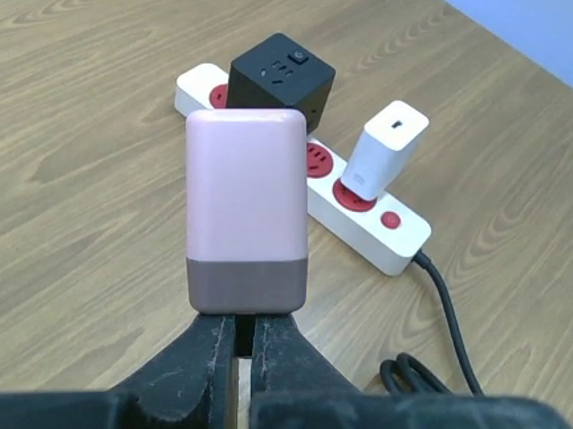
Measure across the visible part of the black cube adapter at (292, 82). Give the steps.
Actual span ≈ 7.6 cm
Endpoints: (231, 63), (328, 94)
Apparent span = √((328 − 231)² + (94 − 63)²) = 102 px
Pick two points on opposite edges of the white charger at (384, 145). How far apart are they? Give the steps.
Actual span ≈ 7.5 cm
Endpoints: (357, 193), (408, 105)
Apparent span = √((408 − 357)² + (193 − 105)²) = 102 px
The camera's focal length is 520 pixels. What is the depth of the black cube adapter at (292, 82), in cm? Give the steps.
Depth = focal length × actual span / apparent span = 520 × 7.6 / 102 = 38.7 cm
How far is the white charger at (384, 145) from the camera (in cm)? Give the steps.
Depth = focal length × actual span / apparent span = 520 × 7.5 / 102 = 38.2 cm
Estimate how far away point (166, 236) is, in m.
0.392
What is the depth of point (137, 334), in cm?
34.6
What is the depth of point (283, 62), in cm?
38.0
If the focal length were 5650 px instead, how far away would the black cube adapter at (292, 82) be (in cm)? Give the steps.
Depth = focal length × actual span / apparent span = 5650 × 7.6 / 102 = 421.0 cm
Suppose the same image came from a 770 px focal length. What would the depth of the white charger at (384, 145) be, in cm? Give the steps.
Depth = focal length × actual span / apparent span = 770 × 7.5 / 102 = 56.6 cm
